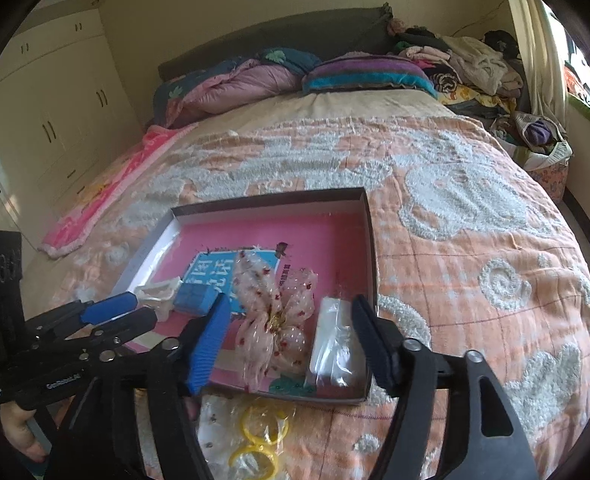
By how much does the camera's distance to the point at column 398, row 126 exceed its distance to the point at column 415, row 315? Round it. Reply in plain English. The camera's distance to the point at column 398, row 126 is greater than its distance to the point at column 415, row 315 by 30 cm.
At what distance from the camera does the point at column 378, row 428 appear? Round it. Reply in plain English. From the look of it, the point at column 378, row 428 is 12 cm from the camera.
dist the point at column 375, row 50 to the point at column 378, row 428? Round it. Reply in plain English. The distance separating the point at column 375, row 50 and the point at column 378, row 428 is roughly 200 cm.
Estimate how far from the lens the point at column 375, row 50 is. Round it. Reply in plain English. The range from the camera to the point at column 375, row 50 is 123 cm.
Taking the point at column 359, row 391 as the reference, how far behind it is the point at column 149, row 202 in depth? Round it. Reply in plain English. Taking the point at column 359, row 391 as the reference, the point at column 149, row 202 is farther away by 34 cm.
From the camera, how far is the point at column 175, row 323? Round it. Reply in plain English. The distance from the camera to the point at column 175, row 323 is 22 cm.
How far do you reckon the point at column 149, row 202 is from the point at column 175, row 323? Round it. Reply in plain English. As the crow flies, the point at column 149, row 202 to the point at column 175, row 323 is 37 cm.
